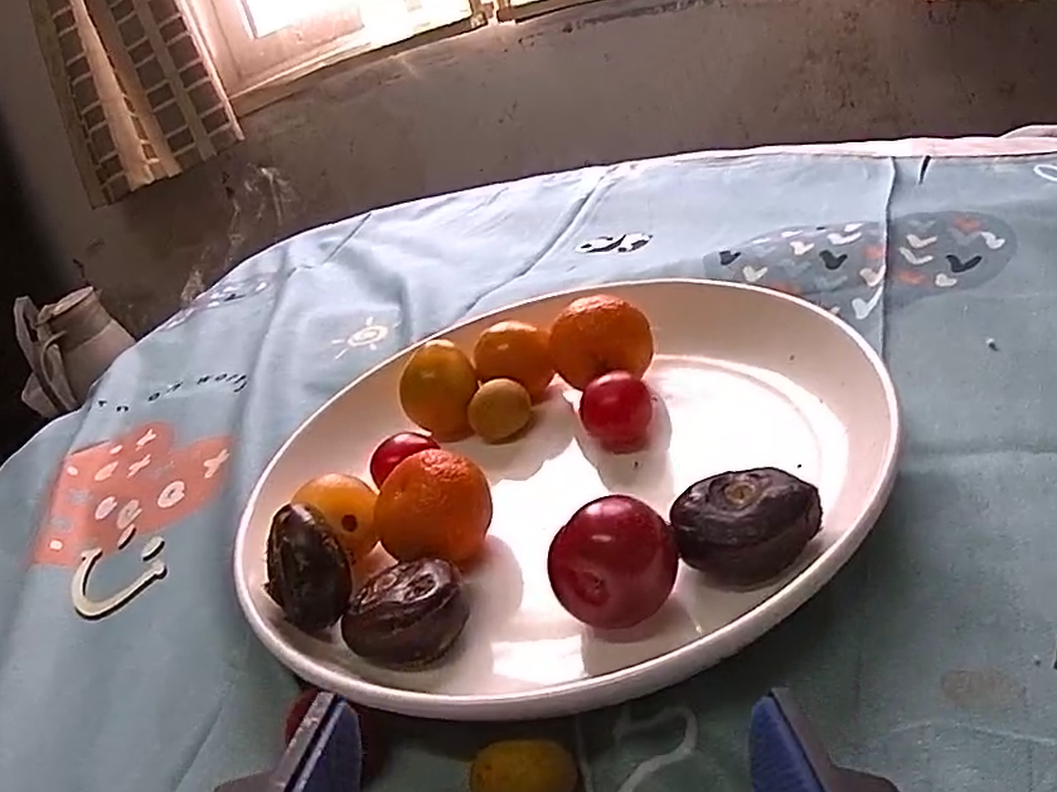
Input: Suppose a person claims the bright orange seen at (601,333) is farther from the lens than the small yellow fruit seen at (523,781). Is that person right or wrong?
Output: right
Input: Is a left pan the correct fix for the white plate seen at (761,378) being off-centre?
Output: no
Input: When painting this scene from back to front, would the red fruit seen at (615,559) be painted before the bright orange seen at (601,333)?
Output: no
